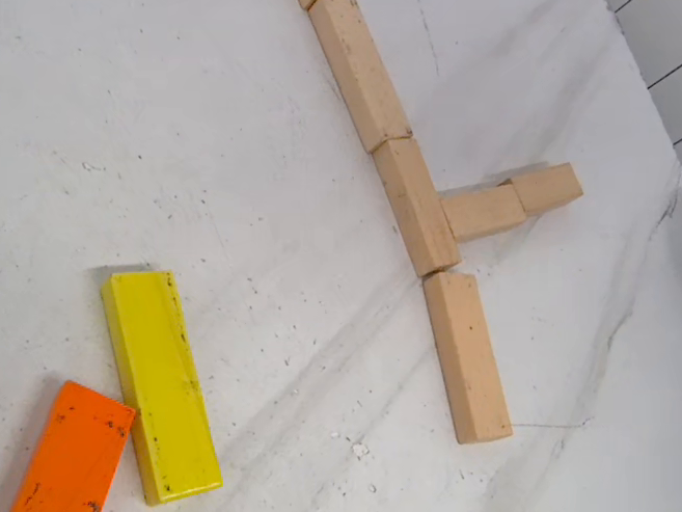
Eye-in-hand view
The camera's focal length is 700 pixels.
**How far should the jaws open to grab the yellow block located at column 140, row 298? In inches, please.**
about 1.2 inches

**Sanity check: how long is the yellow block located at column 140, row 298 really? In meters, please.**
about 0.088 meters

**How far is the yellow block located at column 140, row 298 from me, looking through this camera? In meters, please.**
about 0.288 meters

